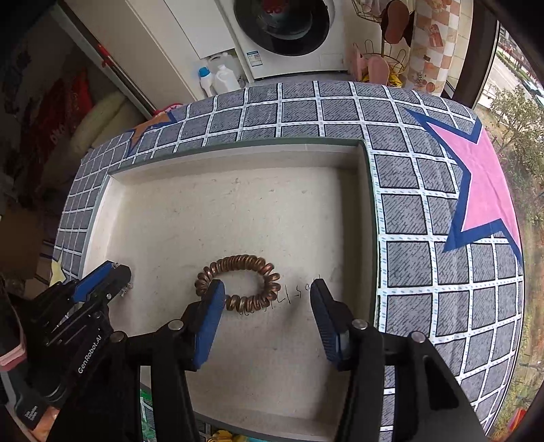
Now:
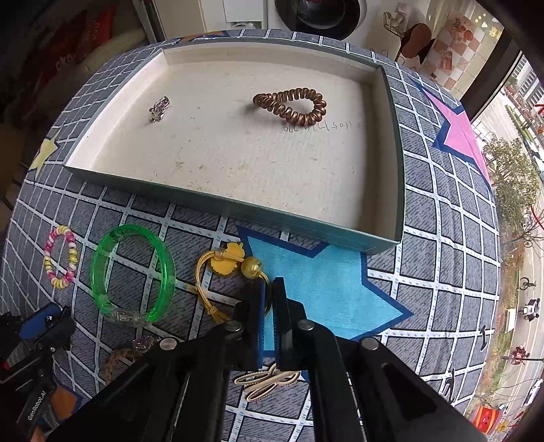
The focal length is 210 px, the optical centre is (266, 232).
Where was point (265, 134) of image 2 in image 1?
[221, 320]
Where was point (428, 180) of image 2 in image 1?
[425, 323]
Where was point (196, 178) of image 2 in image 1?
hidden
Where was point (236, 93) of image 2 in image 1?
[185, 250]
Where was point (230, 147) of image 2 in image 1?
hidden
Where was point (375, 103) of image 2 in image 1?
[360, 216]
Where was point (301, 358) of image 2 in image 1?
on the gripper
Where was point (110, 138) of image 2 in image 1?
hidden
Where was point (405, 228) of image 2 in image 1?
hidden
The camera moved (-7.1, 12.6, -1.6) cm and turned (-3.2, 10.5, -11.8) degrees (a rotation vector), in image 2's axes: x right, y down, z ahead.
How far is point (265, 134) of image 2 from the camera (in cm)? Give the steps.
Same point in image 1: (221, 320)
Lens distortion: too large to triangulate
Depth by eye ≈ 15.5 cm
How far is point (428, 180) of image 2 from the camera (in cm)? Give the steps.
Same point in image 1: (425, 323)
Lens distortion: too large to triangulate
Depth by eye ≈ 14.5 cm
